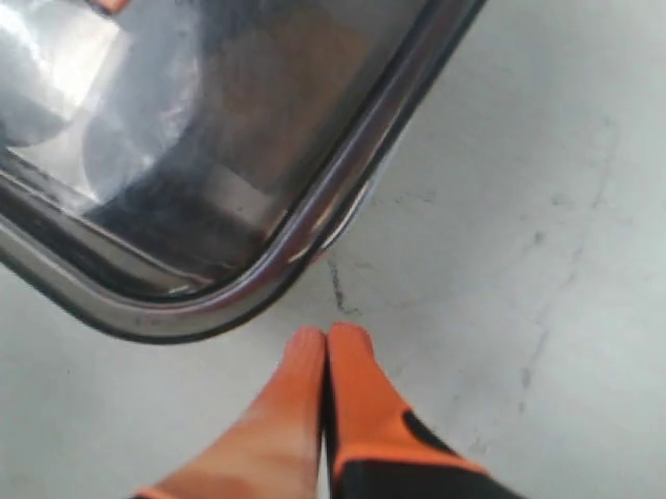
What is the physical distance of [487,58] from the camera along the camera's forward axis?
0.613 feet

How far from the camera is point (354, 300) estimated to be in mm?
190

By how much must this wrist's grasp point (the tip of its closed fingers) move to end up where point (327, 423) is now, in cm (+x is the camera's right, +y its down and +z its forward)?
(0.0, 0.6, -2.0)

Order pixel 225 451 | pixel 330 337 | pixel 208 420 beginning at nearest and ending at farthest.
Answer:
pixel 225 451 → pixel 330 337 → pixel 208 420

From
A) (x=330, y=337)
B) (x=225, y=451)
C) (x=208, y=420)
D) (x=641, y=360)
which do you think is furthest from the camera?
(x=208, y=420)

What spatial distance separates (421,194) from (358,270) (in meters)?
0.037

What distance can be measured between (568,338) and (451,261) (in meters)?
0.047

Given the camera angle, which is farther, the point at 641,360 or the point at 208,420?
the point at 208,420

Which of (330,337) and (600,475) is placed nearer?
(330,337)

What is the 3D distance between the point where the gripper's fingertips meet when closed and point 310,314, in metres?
0.072

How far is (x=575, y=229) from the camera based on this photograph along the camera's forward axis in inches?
7.10

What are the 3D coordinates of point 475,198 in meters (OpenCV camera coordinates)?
(0.052, -0.011, 0.186)

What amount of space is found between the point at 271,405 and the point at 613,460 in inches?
5.90

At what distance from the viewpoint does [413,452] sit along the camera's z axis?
70 millimetres

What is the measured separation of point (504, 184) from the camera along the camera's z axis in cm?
18.4

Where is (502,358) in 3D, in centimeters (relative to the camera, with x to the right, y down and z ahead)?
(6.0, 4.6, 18.2)

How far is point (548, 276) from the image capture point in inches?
7.12

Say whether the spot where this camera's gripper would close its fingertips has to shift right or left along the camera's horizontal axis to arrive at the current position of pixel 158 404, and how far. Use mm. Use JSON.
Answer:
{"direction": "left", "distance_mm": 66}

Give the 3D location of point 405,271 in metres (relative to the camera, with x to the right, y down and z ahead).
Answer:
(0.027, 0.016, 0.188)

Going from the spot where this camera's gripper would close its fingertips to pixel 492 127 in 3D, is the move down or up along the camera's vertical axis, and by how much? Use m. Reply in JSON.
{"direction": "up", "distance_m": 0.068}

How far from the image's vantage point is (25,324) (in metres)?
0.208

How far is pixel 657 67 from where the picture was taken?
178mm

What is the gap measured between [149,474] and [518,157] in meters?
0.182

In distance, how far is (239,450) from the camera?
0.225 feet

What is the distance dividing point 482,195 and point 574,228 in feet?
0.109

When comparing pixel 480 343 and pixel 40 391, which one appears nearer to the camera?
pixel 480 343

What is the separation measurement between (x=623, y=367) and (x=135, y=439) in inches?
7.07
